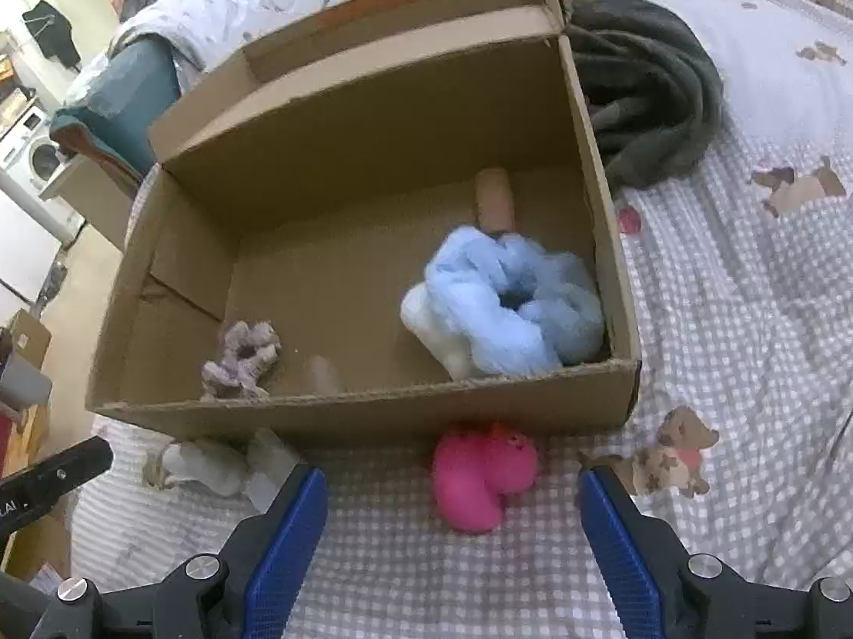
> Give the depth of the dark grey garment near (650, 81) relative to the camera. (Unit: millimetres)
About 260 mm.
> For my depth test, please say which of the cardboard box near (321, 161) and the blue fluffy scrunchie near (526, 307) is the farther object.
The cardboard box is more distant.
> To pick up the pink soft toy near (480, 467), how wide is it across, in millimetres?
roughly 44 mm
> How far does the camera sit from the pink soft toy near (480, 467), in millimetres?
Close to 197 mm.
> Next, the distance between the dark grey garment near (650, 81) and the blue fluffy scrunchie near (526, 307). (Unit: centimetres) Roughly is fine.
About 19 cm apart.
